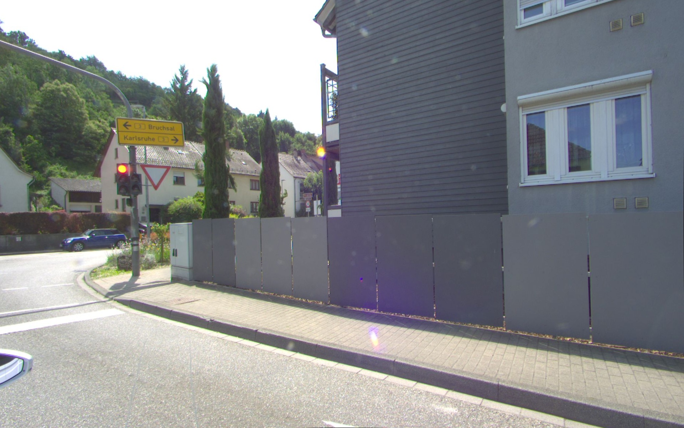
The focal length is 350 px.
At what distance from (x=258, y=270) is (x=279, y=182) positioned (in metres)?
5.64

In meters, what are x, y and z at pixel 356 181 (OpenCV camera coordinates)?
(0.37, -1.01, 9.34)

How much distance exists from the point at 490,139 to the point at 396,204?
2.54 meters

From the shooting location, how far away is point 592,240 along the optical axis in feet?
12.9

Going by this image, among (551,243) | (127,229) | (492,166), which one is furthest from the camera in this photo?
(127,229)

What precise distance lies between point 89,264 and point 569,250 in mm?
15749

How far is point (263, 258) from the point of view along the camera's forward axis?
6887mm

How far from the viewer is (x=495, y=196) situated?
7.44 metres

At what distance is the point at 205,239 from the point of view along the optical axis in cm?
816

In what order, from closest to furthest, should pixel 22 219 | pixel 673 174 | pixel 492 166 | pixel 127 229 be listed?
1. pixel 673 174
2. pixel 492 166
3. pixel 22 219
4. pixel 127 229

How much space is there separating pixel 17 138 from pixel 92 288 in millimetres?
58965

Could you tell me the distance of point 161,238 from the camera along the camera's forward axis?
43.4 feet

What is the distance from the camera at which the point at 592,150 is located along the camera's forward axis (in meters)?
5.73

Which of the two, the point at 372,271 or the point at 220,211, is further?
the point at 220,211

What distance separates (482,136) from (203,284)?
6913mm

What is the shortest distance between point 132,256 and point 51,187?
49.4 metres

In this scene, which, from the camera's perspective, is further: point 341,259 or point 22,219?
point 22,219

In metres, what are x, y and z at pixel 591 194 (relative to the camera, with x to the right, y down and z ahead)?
(3.94, -0.39, 5.53)

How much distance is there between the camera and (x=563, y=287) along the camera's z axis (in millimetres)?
4082

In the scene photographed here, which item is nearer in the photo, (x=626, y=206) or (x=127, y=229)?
(x=626, y=206)

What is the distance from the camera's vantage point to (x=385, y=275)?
209 inches

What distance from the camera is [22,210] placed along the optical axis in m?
23.1

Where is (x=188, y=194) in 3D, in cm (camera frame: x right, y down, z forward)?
(-1682, -277, 3816)
